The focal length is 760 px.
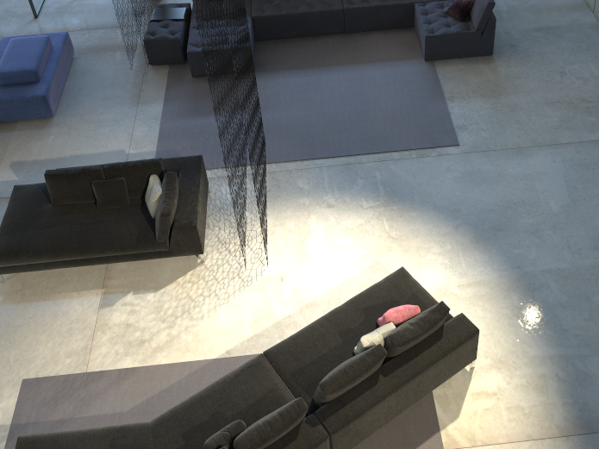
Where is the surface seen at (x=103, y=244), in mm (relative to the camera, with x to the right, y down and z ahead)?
(-1939, 178, 7776)

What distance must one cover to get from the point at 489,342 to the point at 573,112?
140 inches

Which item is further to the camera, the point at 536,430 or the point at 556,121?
the point at 556,121

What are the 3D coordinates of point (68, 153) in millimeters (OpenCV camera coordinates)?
(-2802, -871, 9356)

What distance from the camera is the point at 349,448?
20.8ft

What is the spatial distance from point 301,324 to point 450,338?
60.8 inches

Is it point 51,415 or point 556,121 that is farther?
point 556,121

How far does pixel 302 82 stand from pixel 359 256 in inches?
121

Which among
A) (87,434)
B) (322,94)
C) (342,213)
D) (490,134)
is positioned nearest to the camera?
(87,434)

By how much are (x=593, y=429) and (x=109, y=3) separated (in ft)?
30.1

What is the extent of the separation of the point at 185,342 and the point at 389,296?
195cm

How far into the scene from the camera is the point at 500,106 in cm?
928

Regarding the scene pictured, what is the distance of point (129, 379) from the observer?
716cm

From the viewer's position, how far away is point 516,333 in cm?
709

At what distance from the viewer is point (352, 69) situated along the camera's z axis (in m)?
10.0

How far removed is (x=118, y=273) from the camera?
801cm

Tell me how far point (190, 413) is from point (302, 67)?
17.3 ft

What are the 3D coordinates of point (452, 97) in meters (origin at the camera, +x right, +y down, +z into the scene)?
(1.96, -1.61, 9.47)

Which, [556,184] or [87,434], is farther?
[556,184]

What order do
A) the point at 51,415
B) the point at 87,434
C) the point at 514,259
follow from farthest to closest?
the point at 514,259, the point at 51,415, the point at 87,434

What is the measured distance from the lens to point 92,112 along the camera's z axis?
9876mm

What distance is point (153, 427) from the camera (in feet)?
20.9

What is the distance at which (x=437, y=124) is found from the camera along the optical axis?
913 cm
